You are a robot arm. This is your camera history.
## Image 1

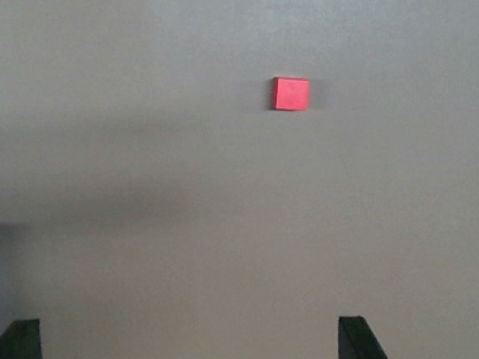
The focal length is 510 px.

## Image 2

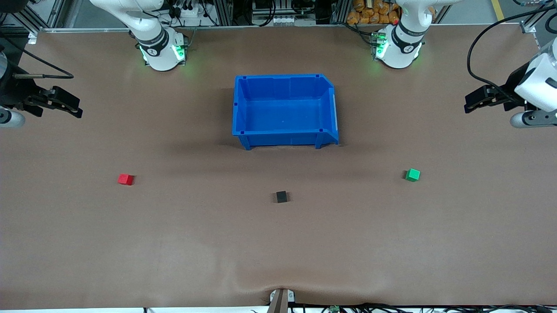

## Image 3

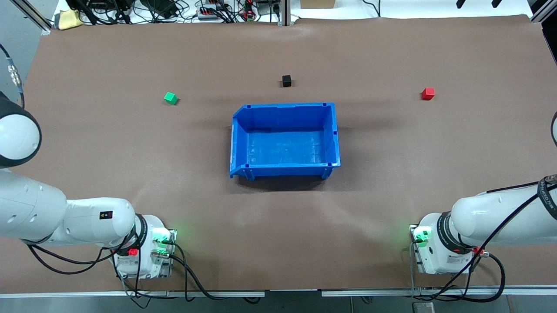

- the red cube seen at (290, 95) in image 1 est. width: 4.2 cm.
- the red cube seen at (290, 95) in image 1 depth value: 58.2 cm.
